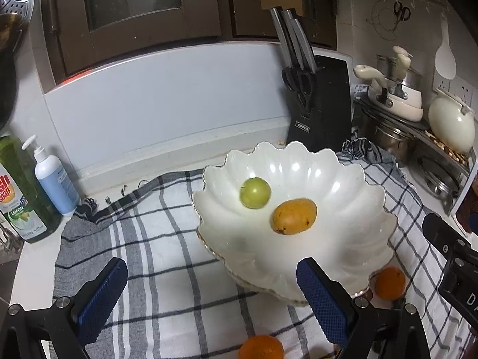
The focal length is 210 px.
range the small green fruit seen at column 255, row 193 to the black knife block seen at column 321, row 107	23.6 cm
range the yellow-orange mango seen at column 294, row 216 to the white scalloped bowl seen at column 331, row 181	12.9 cm
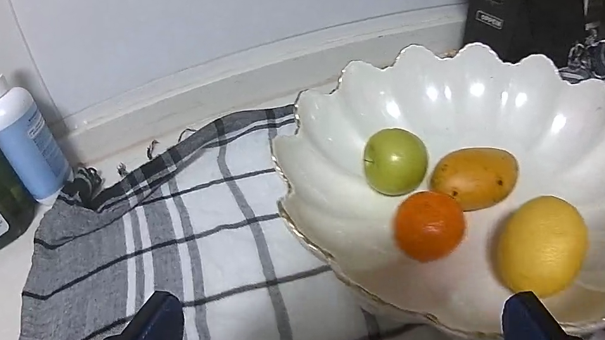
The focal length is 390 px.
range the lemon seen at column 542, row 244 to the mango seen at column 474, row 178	7.6 cm
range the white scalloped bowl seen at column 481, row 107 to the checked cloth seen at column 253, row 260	24.0 cm
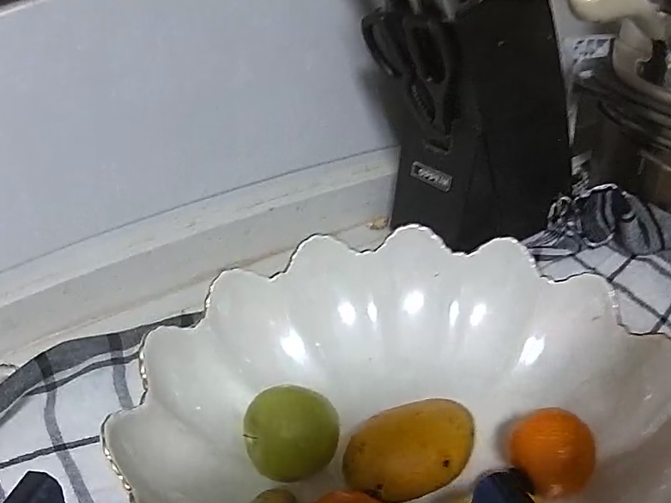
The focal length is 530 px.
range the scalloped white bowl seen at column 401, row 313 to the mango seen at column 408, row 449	11.1 cm
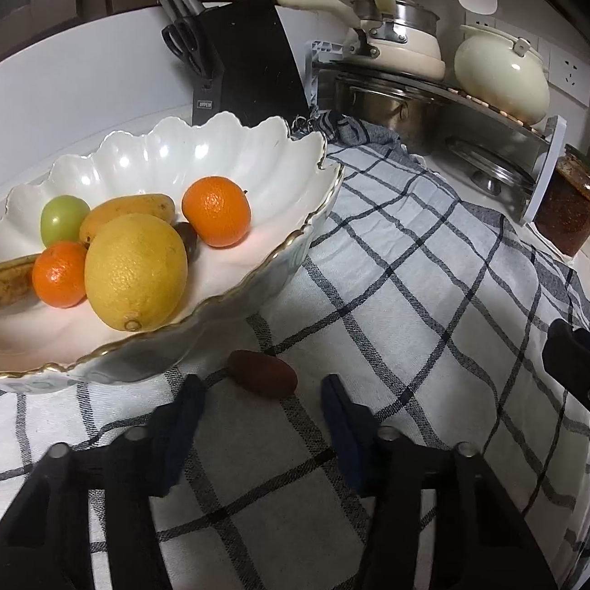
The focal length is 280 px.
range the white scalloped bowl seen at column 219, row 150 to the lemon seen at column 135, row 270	18.2 cm
